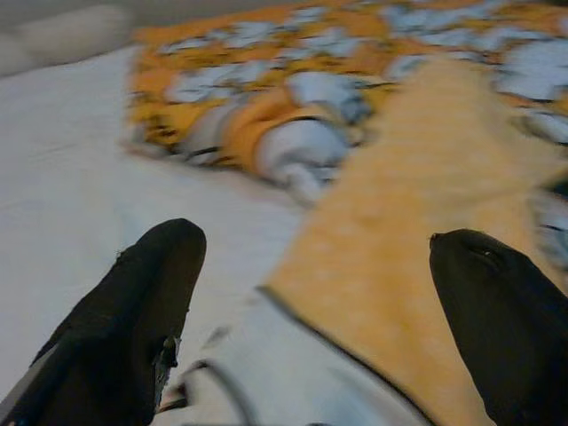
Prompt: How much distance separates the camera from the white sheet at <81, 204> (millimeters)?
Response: I'd estimate 454 mm.

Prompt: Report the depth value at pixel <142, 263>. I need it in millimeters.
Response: Around 74 mm.

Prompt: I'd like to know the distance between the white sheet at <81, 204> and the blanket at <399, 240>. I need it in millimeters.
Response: approx 390 mm

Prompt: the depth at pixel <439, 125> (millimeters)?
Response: Maybe 334 mm.

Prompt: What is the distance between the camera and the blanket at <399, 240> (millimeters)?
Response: 271 mm, roughly.

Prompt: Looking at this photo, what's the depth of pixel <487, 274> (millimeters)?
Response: 77 mm, roughly.

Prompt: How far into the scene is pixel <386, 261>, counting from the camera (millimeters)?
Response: Depth: 268 mm.

